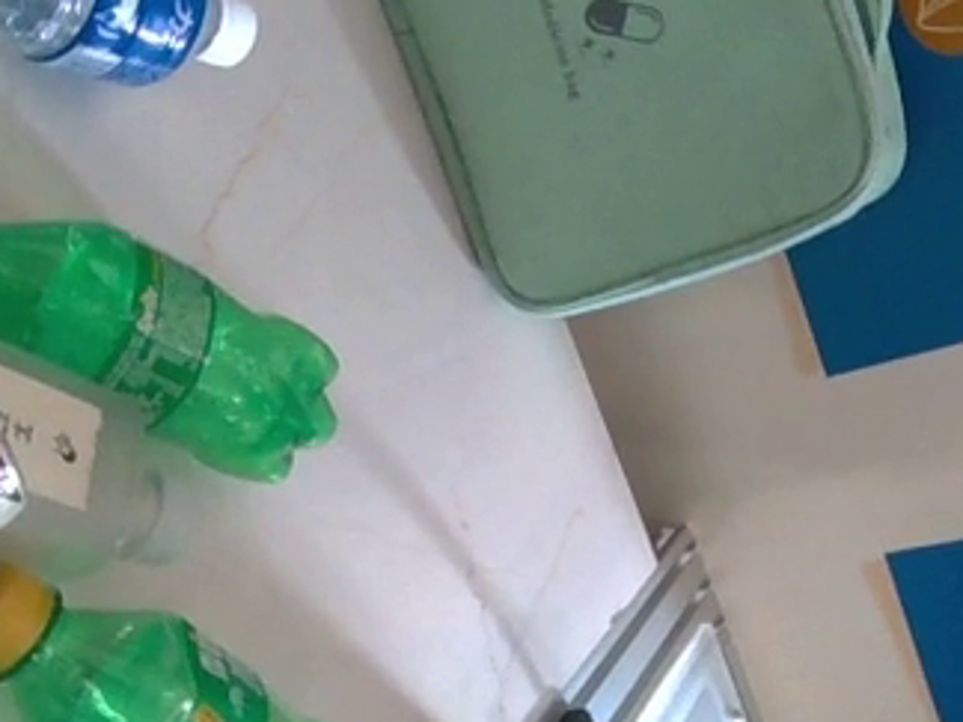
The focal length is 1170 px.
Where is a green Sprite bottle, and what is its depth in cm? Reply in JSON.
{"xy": [227, 381], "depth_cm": 39.5}
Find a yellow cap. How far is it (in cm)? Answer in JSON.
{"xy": [1, 610], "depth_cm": 32.3}
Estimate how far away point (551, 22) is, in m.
0.58
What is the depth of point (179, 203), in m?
0.47
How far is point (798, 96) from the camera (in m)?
0.54
